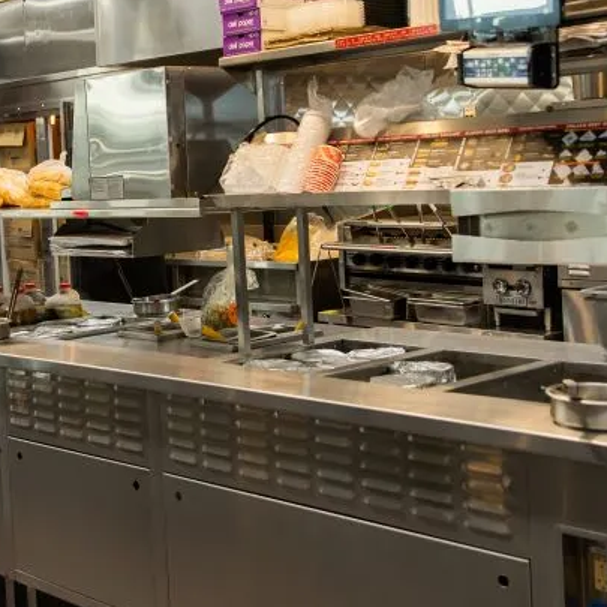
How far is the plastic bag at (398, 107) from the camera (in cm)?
352.9
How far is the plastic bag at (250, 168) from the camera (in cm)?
335.5
